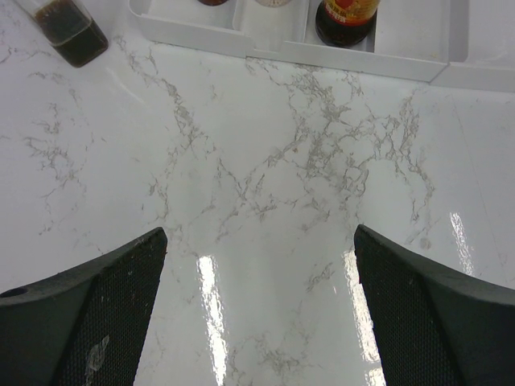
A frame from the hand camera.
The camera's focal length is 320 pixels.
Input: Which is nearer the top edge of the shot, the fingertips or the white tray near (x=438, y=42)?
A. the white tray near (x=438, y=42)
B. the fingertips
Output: A
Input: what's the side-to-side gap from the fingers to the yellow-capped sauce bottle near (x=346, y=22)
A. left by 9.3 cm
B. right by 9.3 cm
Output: B
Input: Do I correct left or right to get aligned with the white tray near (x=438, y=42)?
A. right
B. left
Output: A
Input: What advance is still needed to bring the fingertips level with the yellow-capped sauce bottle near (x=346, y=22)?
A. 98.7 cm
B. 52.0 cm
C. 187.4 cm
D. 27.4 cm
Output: D
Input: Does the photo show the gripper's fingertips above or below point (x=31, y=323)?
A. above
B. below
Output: A
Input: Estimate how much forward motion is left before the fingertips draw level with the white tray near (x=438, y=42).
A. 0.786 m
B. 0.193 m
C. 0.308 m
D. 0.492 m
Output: C
